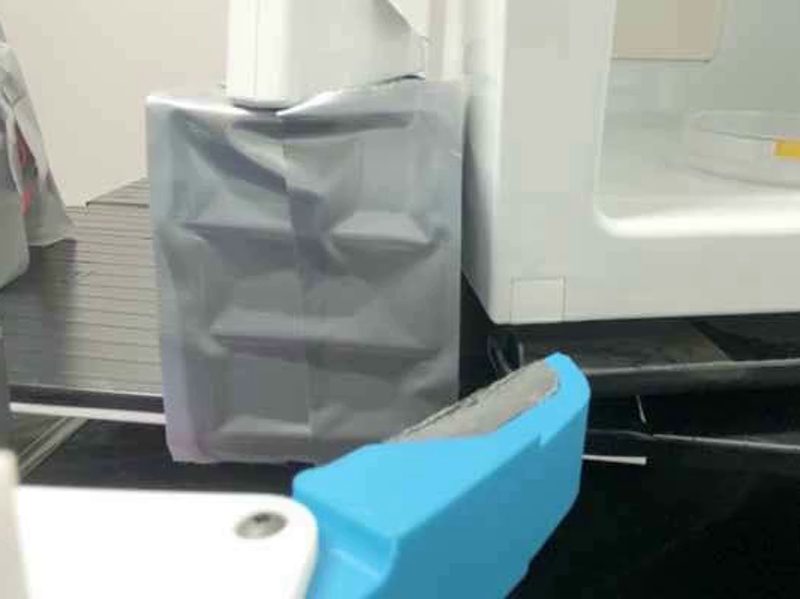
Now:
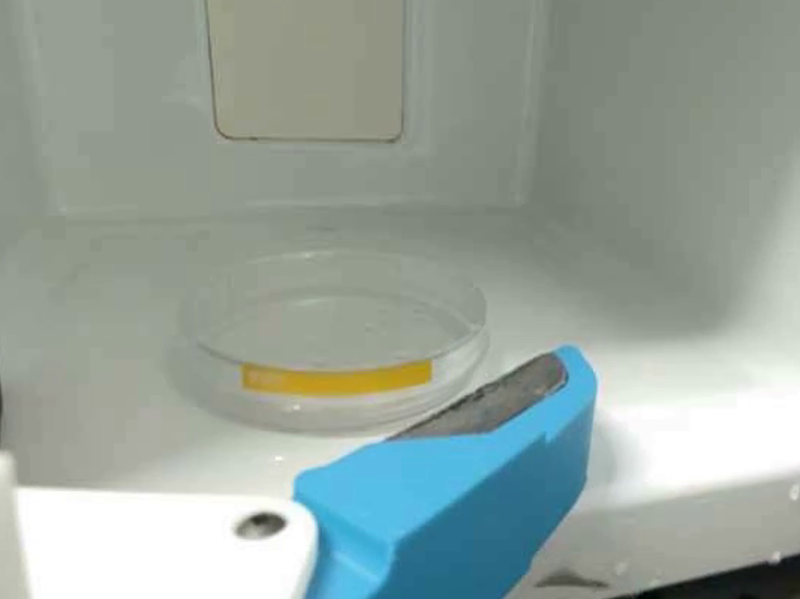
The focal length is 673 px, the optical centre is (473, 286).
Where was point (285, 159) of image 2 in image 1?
[629, 74]
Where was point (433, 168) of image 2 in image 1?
[741, 81]
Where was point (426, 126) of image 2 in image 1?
[740, 46]
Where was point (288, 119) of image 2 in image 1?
[636, 41]
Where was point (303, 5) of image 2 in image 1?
out of view
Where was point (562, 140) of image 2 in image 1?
out of view
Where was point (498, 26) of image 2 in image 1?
out of view
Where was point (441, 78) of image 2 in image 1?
[757, 7]
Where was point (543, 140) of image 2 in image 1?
out of view
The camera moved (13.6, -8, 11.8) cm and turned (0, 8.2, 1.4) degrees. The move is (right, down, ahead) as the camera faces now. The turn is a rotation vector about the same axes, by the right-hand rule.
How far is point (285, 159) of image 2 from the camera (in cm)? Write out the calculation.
In image 1: (629, 74)
Lens distortion: small
With the camera's turn undone = (629, 74) rotated by (0, -8.2, -1.4) degrees = (525, 76)
Shift in x = 525 - 285 = 240 px
Pixels from centre = 525 - 473 = 52 px
Depth = (focal length * move right - pixels from centre * move ahead) / shift = (673 * 13.6 - 52 * 11.8) / 240 = (9152.8 - 613.6) / 240 = 8539.2 / 240 = 35.6 cm
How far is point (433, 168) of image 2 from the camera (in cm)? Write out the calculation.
In image 1: (741, 81)
Lens distortion: small
With the camera's turn undone = (741, 81) rotated by (0, -8.2, -1.4) degrees = (630, 85)
Shift in x = 630 - 433 = 197 px
Pixels from centre = 630 - 473 = 157 px
Depth = (focal length * move right - pixels from centre * move ahead) / shift = (673 * 13.6 - 157 * 11.8) / 197 = (9152.8 - 1852.6) / 197 = 7300.2 / 197 = 37.1 cm
